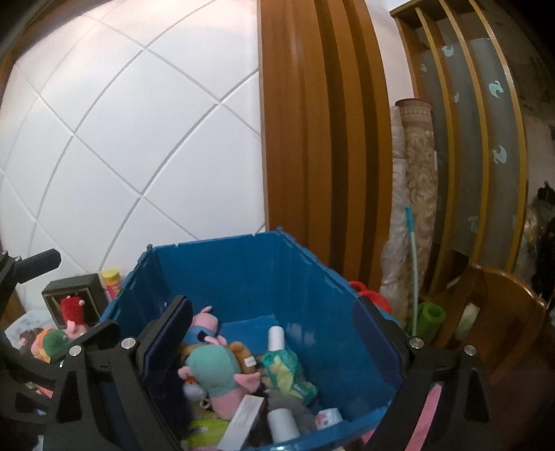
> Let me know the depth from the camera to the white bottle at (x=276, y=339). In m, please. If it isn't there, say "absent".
0.535 metres
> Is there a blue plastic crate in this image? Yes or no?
yes
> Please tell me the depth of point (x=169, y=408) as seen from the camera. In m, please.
0.257 metres
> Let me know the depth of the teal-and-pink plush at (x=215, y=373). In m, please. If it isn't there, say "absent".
0.312 metres
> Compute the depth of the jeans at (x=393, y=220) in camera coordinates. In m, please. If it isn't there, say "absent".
absent
